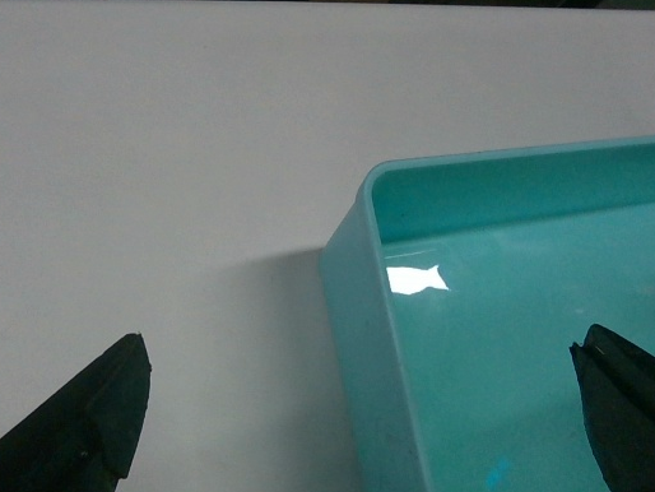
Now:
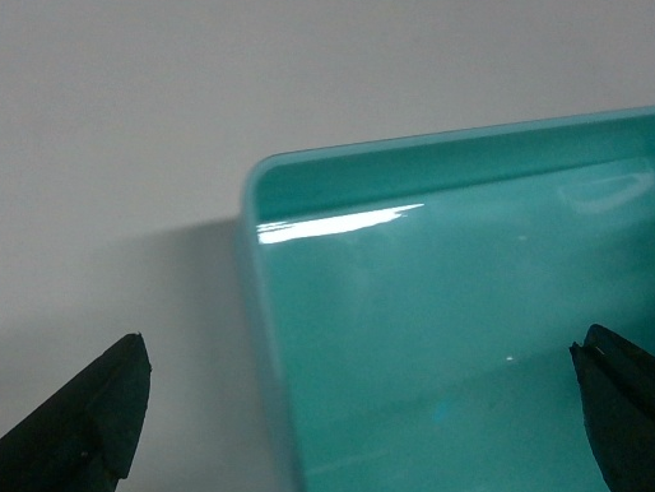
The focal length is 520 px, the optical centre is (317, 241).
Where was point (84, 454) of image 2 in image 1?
on the gripper
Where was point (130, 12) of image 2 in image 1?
[177, 87]
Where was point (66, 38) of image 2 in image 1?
[122, 112]
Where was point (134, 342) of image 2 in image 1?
on the gripper
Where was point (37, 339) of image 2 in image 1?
hidden
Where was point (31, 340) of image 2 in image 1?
hidden
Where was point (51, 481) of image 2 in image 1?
on the gripper
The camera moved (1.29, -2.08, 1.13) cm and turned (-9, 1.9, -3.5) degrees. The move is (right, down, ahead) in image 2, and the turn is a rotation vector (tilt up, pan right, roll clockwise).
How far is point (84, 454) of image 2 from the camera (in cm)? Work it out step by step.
Same point in image 1: it moves with the camera, so can't triangulate
Depth ≈ 7.5 cm
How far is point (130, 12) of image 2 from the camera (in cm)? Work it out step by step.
Same point in image 1: (177, 87)
Lens distortion: small
With the camera's turn undone = (177, 87) rotated by (9, -1.9, 3.5) degrees = (162, -19)
Disparity in x = 162 - 130 = 32 px
Pixels from centre = 162 - 317 = -155 px
Depth = (focal length × move right - pixels from centre × move ahead) / disparity = (520 × 1.29 - (-155) × 1.13) / 32 = (670.8 - (-175.15)) / 32 = 845.95 / 32 = 26.4 cm
